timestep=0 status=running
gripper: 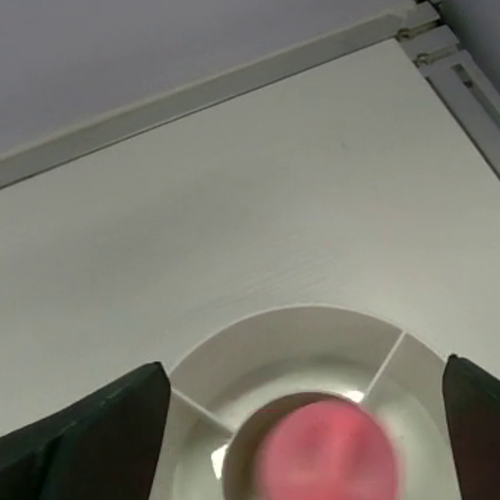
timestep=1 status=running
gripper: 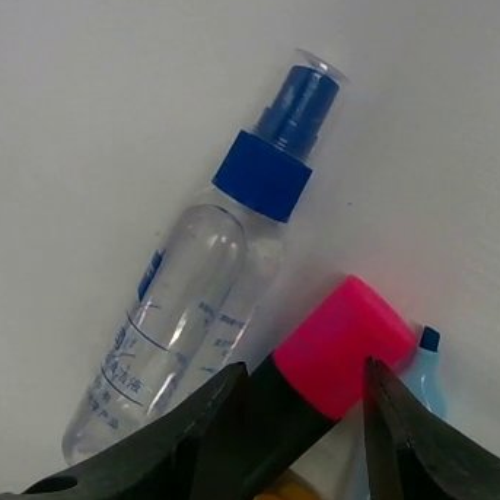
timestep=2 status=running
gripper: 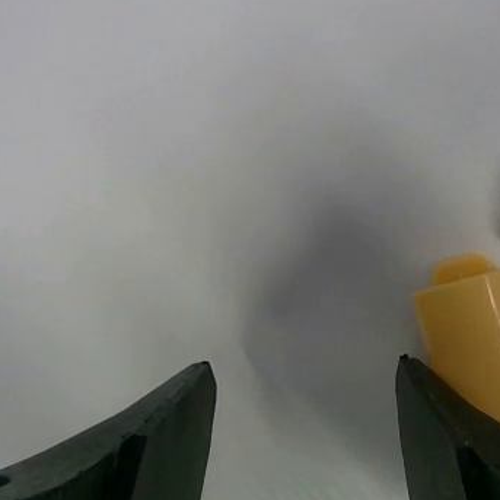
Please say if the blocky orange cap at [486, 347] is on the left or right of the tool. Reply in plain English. With the gripper as reference, the blocky orange cap at [486, 347] sits to the right.
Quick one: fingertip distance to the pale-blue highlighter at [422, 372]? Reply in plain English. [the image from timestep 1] The pale-blue highlighter at [422, 372] sits 3cm from the gripper's fingertips.
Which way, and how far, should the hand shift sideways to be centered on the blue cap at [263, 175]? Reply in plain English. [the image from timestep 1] The left/right displacement of the blue cap at [263, 175] relative to the tool tip is 1cm left.
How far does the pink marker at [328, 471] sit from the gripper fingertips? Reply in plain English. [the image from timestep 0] Distance from the claw tips to the pink marker at [328, 471] is estimated at 3cm.
